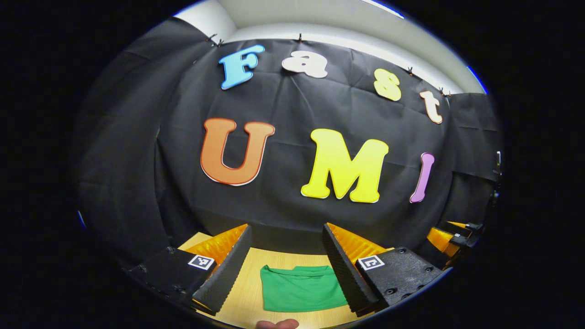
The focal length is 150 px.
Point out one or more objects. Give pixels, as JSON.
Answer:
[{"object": "green shirt", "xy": [301, 289]}]

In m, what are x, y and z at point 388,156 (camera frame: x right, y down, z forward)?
(0.436, -0.050, 0.553)

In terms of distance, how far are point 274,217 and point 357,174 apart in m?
0.39

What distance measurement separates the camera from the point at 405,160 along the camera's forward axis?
53.4 centimetres

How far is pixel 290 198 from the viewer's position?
54.5cm

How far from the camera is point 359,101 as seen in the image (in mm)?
564

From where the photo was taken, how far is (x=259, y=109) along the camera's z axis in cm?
54.9

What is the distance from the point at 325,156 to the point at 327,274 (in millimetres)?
549

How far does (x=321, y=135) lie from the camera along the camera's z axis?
549 millimetres

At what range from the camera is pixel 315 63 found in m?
0.56

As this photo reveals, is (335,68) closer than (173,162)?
No

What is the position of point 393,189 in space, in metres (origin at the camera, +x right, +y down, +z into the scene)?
(0.459, 0.116, 0.539)

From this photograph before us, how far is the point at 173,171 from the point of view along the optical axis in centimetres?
48.8

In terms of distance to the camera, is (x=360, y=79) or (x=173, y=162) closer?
(x=173, y=162)

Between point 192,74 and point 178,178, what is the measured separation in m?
0.60

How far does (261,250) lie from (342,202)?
1.455 feet

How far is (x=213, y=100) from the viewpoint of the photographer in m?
0.54
